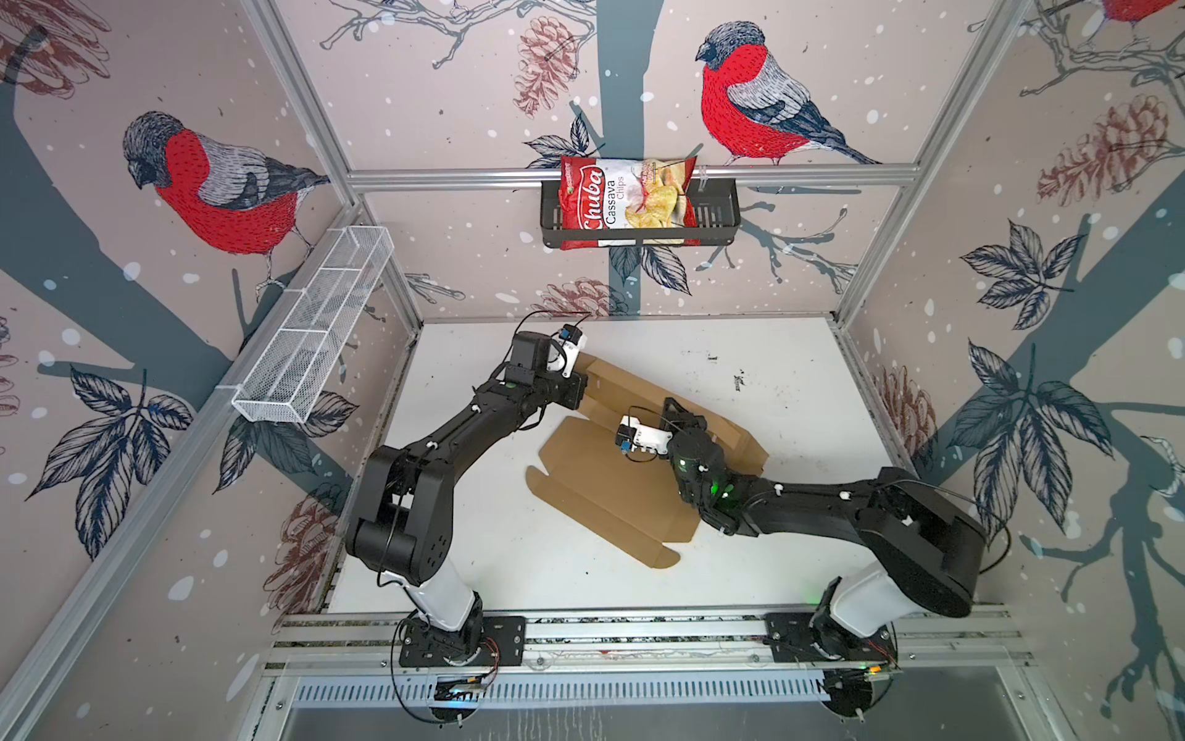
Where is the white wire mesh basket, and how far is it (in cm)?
(289, 381), 71.0 cm
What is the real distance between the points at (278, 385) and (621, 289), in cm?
78.5
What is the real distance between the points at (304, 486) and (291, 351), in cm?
26.6
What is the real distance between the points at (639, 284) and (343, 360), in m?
0.725
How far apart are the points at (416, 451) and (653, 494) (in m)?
0.543
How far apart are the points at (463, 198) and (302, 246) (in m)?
0.335
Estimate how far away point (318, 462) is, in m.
0.877
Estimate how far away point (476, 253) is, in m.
1.124
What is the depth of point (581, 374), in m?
0.821
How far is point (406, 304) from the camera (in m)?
1.202
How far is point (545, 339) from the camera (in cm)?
73.8
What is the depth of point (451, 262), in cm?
113.3
